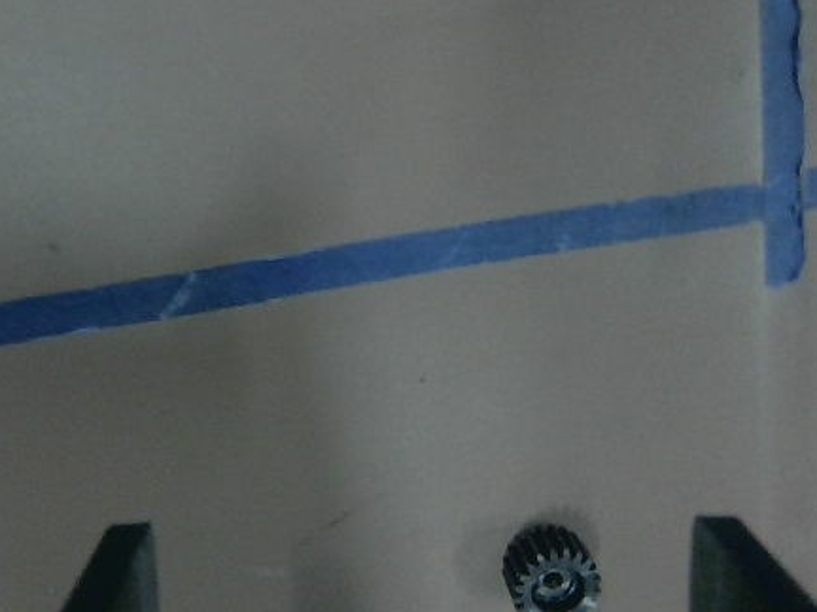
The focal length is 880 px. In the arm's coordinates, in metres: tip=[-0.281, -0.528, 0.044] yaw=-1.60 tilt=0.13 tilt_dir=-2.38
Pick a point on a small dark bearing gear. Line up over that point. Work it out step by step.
Small dark bearing gear: at (553, 578)
Going straight down, the gripper lands at: (384, 427)
Offset right in the picture ≈ 0.041 m
Offset up in the picture ≈ -0.042 m
Picture right, in the arm's axes = (cos(yaw), sin(yaw)) = (cos(-1.60), sin(-1.60)) = (-0.029, -1.000)
Picture up, in the arm's axes = (-sin(yaw), cos(yaw)) = (1.000, -0.029)
Move = offset right * picture right + offset up * picture up = 0.041 * (-0.029, -1.000) + (-0.042) * (1.000, -0.029) = (-0.043, -0.040) m
Target = tip + move = (-0.281, -0.528) + (-0.043, -0.040) = (-0.324, -0.568) m
Length of the move = sqrt((-0.043)^2 + (-0.040)^2) = 0.059 m
Lined up before moving (within 0.02 m)? 0.059 >= 0.02, so no
